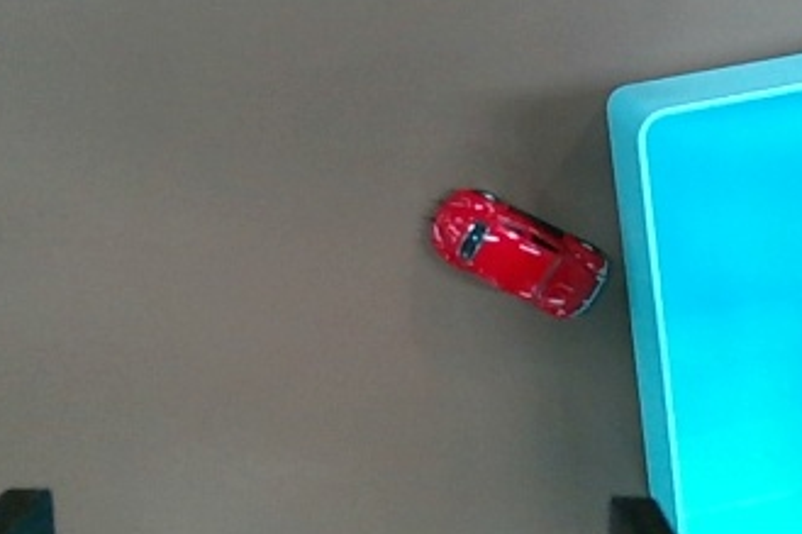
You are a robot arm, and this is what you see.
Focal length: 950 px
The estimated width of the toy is 5 cm.
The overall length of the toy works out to 11 cm.
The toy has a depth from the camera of 55 cm.
